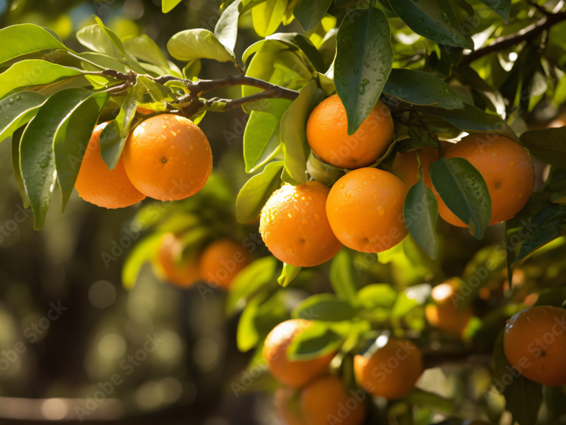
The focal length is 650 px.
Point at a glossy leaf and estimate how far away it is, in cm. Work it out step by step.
Location: (361, 62)
Endpoints: (352, 133), (369, 7)
Size in the image = sqrt((369 - 352)^2 + (133 - 7)^2) = 127 px
Actual size ≈ 9.6 cm
Distance = focal length * actual size / size in the image = 650 * 9.6 / 127 = 49.1 cm
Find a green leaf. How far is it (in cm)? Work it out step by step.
Location: (43, 149)
Endpoints: (34, 227), (61, 90)
Size in the image = sqrt((61 - 34)^2 + (227 - 90)^2) = 140 px
Actual size ≈ 10.5 cm
Distance = focal length * actual size / size in the image = 650 * 10.5 / 140 = 48.8 cm
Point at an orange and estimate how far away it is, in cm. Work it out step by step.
Location: (495, 174)
Endpoints: (485, 134), (507, 219)
Size in the image = sqrt((507 - 485)^2 + (219 - 134)^2) = 88 px
Actual size ≈ 7.3 cm
Distance = focal length * actual size / size in the image = 650 * 7.3 / 88 = 53.9 cm
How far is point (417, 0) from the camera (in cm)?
54.1
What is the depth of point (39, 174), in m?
0.485
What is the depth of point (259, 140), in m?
0.622
